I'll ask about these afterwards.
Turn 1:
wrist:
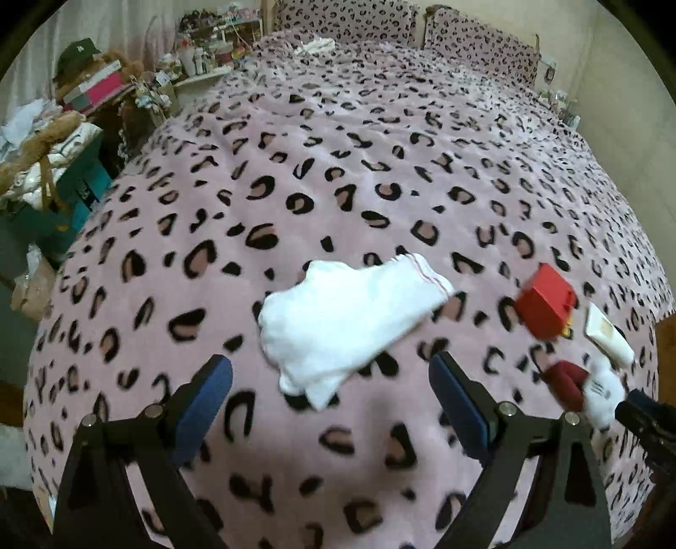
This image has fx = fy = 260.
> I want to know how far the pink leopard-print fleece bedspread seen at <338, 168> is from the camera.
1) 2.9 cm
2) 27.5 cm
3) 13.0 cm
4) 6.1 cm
2
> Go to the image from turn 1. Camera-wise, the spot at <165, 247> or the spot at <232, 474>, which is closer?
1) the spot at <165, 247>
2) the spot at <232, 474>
2
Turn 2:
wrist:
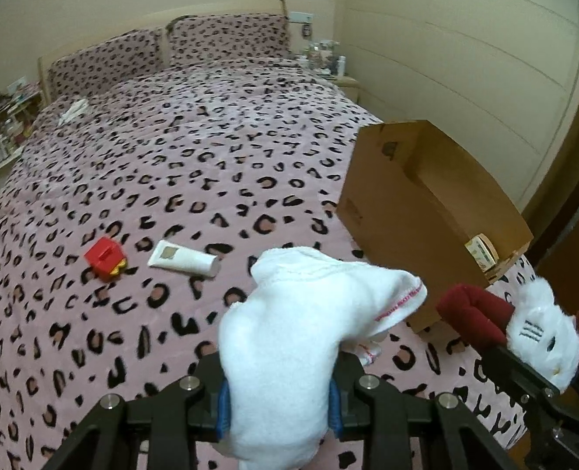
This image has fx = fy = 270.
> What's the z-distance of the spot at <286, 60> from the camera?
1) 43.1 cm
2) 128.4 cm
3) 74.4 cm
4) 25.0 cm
2
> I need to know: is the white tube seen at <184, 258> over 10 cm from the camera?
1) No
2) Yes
2
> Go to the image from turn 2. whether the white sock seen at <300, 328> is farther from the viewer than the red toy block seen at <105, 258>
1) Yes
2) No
2
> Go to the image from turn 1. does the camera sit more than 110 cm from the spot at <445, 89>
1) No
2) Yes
1
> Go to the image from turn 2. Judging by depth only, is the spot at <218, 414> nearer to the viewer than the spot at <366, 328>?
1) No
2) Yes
2
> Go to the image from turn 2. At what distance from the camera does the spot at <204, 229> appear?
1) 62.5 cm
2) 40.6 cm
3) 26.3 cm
2
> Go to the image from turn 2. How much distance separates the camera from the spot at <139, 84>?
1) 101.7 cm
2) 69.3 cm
1
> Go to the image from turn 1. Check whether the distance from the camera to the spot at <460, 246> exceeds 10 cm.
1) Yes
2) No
1
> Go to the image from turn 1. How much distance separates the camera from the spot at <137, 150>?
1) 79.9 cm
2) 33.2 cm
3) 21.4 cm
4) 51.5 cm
1
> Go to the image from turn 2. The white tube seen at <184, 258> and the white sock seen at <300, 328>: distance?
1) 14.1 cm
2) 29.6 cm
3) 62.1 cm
2
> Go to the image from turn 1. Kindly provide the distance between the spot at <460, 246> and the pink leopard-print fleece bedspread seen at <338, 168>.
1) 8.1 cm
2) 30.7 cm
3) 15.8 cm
3
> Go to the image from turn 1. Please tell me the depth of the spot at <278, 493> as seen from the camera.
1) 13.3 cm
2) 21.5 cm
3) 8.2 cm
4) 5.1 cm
1
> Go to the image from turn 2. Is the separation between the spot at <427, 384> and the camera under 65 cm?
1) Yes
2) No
1
